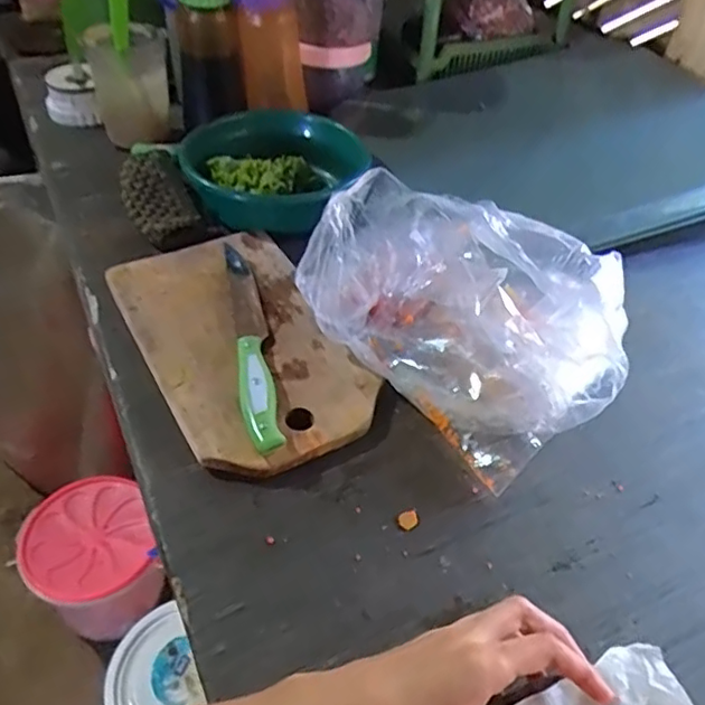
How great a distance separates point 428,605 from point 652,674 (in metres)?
0.126

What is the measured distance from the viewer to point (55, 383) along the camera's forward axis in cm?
128.2

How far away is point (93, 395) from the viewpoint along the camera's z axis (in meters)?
1.275

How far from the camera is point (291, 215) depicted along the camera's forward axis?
2.065ft

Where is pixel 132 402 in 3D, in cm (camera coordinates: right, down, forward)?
(-17.0, 3.8, 49.6)

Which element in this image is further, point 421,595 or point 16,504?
point 16,504

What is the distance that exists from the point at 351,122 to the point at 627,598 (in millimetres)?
663

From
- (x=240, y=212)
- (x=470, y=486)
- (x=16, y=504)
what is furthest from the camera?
(x=16, y=504)

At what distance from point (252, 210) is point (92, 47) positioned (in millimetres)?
259

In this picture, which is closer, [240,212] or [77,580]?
[240,212]

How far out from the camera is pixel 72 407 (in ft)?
4.323

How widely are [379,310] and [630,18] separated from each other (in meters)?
0.791

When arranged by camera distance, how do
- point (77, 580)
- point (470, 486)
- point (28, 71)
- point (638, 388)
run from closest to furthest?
point (470, 486) → point (638, 388) → point (28, 71) → point (77, 580)

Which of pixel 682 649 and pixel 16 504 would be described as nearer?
pixel 682 649

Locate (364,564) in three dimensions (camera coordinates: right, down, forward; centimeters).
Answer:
(0.8, 13.6, 41.1)

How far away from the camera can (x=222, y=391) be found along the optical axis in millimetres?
481

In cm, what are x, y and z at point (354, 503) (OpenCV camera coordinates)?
(0.1, 10.4, 44.3)

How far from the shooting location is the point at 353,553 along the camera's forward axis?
16.38 inches

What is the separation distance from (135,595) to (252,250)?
99.9 centimetres

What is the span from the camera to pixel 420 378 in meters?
0.501

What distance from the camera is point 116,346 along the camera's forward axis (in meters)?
0.531

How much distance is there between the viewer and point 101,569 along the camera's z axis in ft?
3.959

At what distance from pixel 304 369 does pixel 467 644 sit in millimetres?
256
